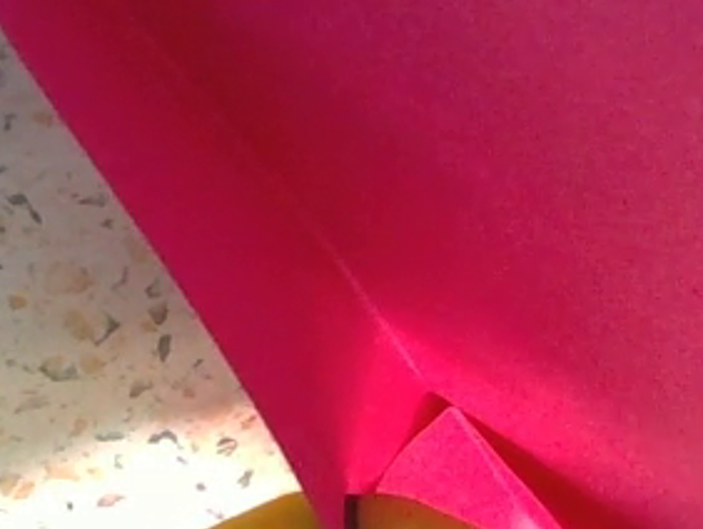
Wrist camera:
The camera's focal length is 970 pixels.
[request] From this vantage point, how far off is the point at [472, 230]?
[reply] About 0.085 m from the camera.
[request] Guess how far the point at [482, 213] is from the lens.
[reply] About 0.083 m.
[request] Is the point at [604, 340] out past 0.04 m from the camera? Write 1 for yes and 0 for no.
[reply] 1
